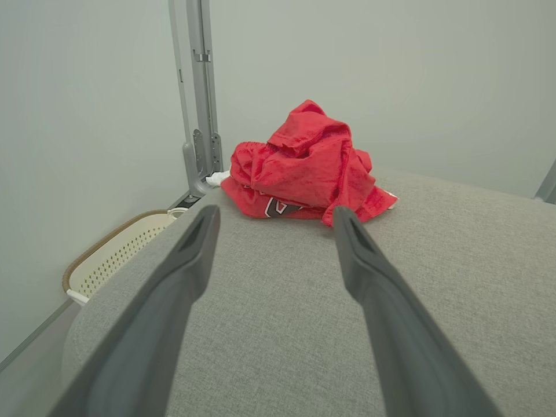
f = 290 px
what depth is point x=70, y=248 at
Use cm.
It's about 53.6 cm away.
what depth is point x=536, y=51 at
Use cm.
It's about 55.9 cm away.
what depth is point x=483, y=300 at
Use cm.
It's about 27.3 cm away.
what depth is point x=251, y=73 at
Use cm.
It's about 79.5 cm away.
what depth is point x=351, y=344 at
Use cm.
It's about 24.0 cm away.
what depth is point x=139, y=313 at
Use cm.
It's about 6.7 cm away.
